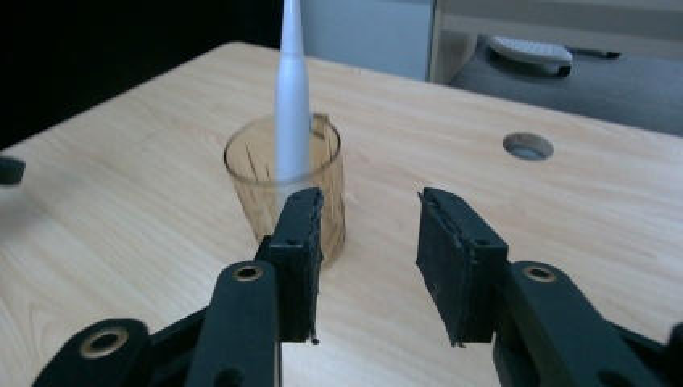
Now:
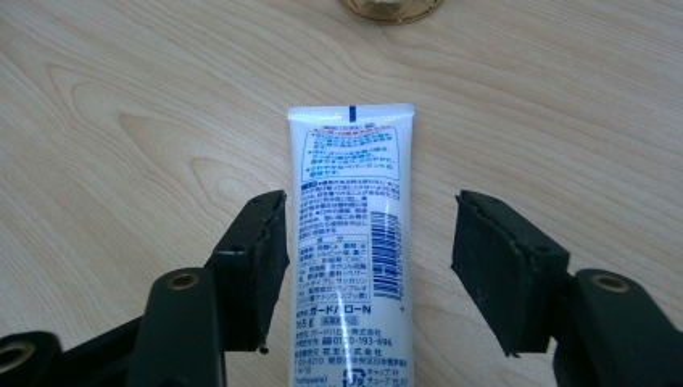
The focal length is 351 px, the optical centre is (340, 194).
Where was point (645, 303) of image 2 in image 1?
on the gripper
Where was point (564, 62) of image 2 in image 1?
[422, 309]
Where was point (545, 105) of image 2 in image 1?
[405, 349]
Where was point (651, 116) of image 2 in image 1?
[482, 360]
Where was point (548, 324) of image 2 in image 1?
on the gripper
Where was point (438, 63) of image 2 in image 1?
[330, 310]
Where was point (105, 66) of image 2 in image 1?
[77, 307]
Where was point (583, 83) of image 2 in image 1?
[434, 328]
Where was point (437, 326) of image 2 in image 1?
out of view
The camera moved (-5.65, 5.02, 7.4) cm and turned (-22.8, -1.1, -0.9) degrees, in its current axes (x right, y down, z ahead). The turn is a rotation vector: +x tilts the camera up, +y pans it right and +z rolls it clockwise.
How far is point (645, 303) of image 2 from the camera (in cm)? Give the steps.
Same point in image 1: it moves with the camera, so can't triangulate
Depth ≈ 6.1 cm
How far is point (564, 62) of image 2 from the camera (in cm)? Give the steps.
Same point in image 1: (422, 309)
Lens distortion: small
Without the rotation = (422, 309) rotated by (22.8, 1.1, 0.9) degrees = (424, 167)
Disparity in x = 424 - 564 = -140 px
Pixels from centre = 424 - 340 = 84 px
Depth = (focal length * move right - pixels from centre * move ahead) / disparity = (351 * (-5.65) - 84 * 7.4) / (-140) = (-1983.15 - 621.6) / (-140) = -2604.75 / (-140) = 18.6 cm
